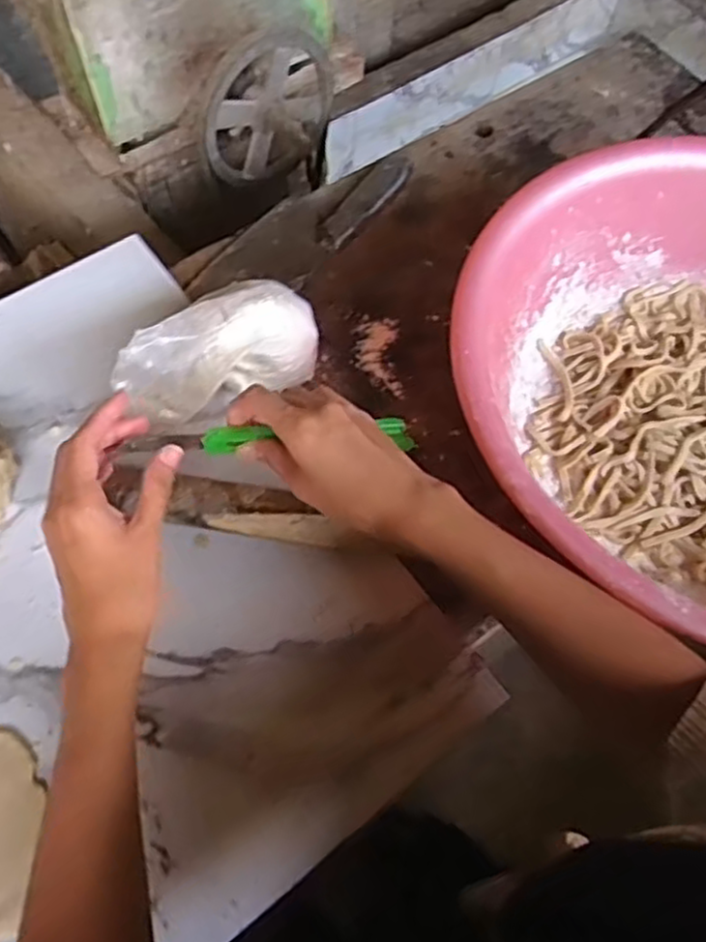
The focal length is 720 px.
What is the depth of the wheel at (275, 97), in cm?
90.3
